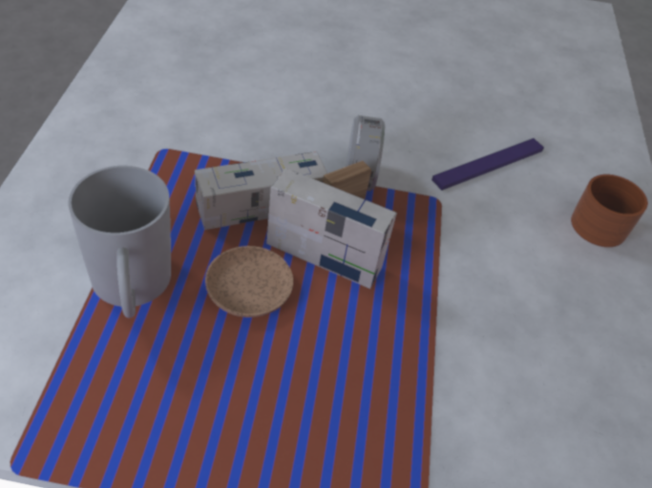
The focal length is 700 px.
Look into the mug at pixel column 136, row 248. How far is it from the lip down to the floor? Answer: 103 mm.
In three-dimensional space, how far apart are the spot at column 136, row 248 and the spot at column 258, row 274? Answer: 149 mm.
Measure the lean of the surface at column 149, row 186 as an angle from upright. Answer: 1 degree.
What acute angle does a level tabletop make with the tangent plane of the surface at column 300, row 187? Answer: 0 degrees.
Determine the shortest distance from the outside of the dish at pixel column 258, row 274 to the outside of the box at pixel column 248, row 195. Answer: 45 mm.
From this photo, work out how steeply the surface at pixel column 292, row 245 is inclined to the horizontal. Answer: 90 degrees.
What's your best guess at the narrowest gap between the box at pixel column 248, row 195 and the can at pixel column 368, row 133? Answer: 25 mm.
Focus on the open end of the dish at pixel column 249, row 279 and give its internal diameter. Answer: 85 mm.
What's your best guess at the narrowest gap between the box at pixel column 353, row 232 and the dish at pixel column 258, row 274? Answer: 18 mm.
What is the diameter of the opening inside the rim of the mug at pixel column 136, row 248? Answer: 84 mm.
